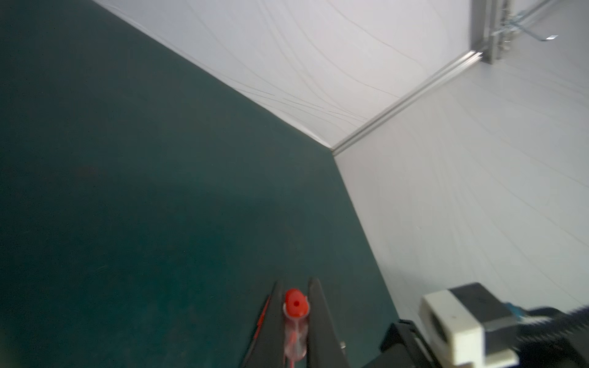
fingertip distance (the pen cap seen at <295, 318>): 0.02 m
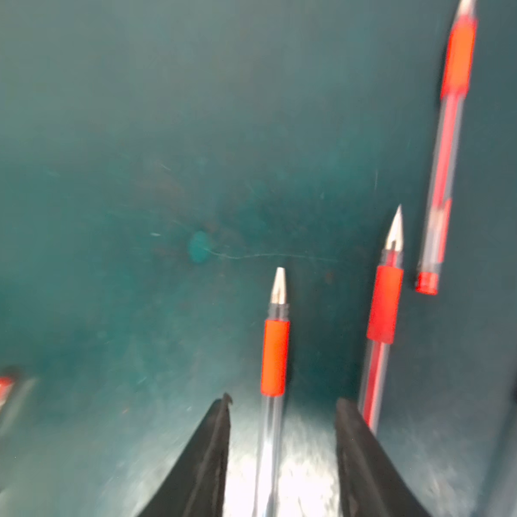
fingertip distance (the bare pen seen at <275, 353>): 0.03 m
